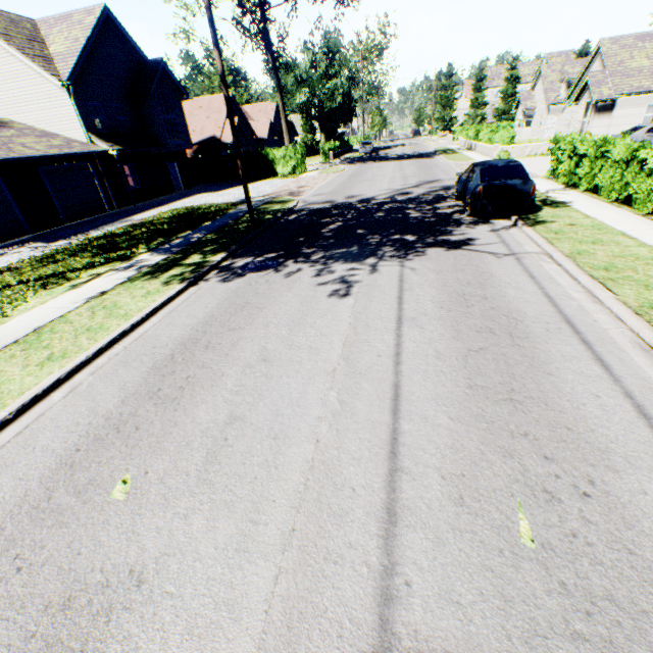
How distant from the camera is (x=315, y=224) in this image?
1284 centimetres

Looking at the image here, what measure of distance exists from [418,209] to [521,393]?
35.8ft

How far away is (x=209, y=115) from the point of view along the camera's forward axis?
35.0 metres

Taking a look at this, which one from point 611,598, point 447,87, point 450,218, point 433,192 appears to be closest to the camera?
point 611,598

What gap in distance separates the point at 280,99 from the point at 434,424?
107 feet

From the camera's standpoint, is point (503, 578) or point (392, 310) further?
point (392, 310)

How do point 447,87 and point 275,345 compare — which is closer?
point 275,345

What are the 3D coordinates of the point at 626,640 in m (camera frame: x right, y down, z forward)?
(1.96, 2.05, 2.13)

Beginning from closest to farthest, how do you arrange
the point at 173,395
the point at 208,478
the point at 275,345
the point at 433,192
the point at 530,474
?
the point at 530,474 → the point at 208,478 → the point at 173,395 → the point at 275,345 → the point at 433,192

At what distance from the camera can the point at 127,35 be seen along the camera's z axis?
2209cm

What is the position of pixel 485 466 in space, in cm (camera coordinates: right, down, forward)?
(160, 141, 328)

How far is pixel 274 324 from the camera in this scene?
245 inches

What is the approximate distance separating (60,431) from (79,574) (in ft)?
7.26

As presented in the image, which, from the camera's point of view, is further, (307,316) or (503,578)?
(307,316)

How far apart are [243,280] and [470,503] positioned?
23.2ft

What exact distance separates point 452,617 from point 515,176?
11.9m

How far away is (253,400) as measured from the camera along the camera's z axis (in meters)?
4.45

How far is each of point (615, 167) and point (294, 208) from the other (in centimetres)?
1259

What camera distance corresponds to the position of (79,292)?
28.1 ft

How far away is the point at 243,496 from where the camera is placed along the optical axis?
326cm

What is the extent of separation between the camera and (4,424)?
14.8 feet

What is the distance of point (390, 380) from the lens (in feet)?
14.9

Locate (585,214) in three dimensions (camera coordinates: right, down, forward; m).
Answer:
(8.00, -3.46, 10.10)
